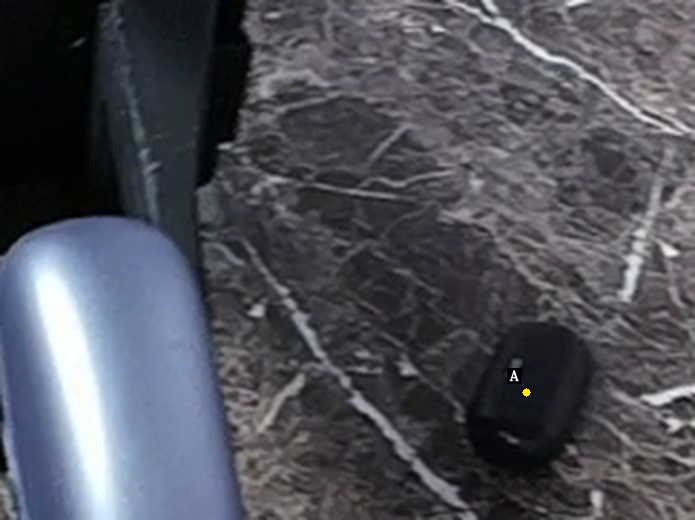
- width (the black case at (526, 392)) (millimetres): 43
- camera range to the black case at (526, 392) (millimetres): 343
